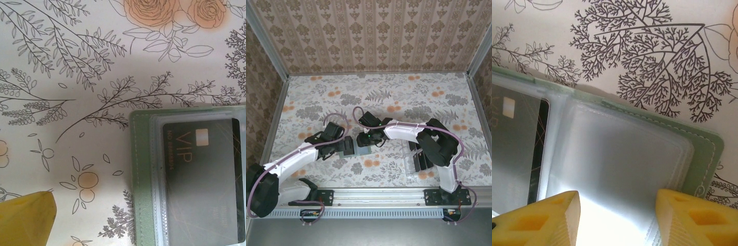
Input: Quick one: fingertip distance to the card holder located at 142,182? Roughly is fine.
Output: The Euclidean distance from the gripper fingertips to the card holder located at 142,182 is 4 centimetres.
